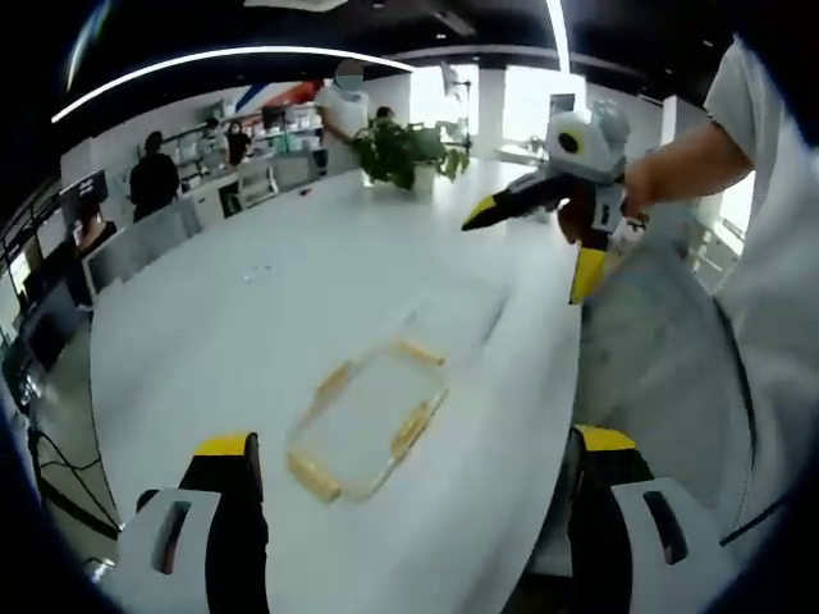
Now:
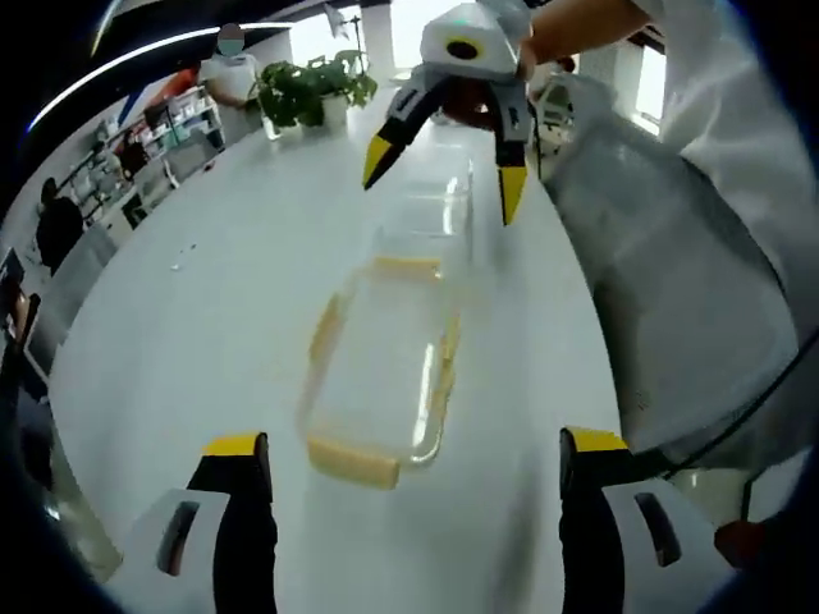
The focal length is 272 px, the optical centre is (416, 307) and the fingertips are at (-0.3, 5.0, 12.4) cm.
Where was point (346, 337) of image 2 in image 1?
[347, 395]
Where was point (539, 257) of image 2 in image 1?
[539, 375]
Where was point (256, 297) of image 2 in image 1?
[299, 333]
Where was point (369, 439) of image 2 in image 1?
[330, 467]
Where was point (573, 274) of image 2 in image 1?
[566, 393]
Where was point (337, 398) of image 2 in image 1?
[321, 436]
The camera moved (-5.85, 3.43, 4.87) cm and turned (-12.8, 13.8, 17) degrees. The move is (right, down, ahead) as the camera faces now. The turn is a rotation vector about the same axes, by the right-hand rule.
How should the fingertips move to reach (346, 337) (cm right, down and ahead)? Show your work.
Same point in image 1: (347, 395)
Lens distortion: small
Corrected for the turn = (347, 395) rotated by (12.8, -13.8, -17) degrees = (300, 363)
Parallax in x = 300 - 346 = -46 px
Pixels from centre = 300 - 416 = -116 px
Depth = (focal length * move right - pixels from centre * move ahead) / parallax = (272 * (-5.85) - (-116) * 4.87) / (-46) = (-1591.2 - (-564.92)) / (-46) = -1026.28 / (-46) = 22.3 cm
Right of the camera ≈ -5.9 cm
Down from the camera ≈ 2.5 cm
Offset = (right, down, depth) - fingertips = (-5.9, 2.5, 22.3) - (-0.3, 5.0, 12.4) = (-5.6, -2.5, 9.9) cm
Is that point where the fingertips would close? no
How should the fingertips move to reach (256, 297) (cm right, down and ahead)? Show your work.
Same point in image 1: (299, 333)
Lens distortion: too large to triangulate
Estimated depth ≈ 26.3 cm
Right of the camera ≈ -17.6 cm
Down from the camera ≈ -1.1 cm
Offset = (right, down, depth) - fingertips = (-17.6, -1.1, 26.3) - (-0.3, 5.0, 12.4) = (-17.3, -6.1, 13.9) cm
Is that point where the fingertips would close? no
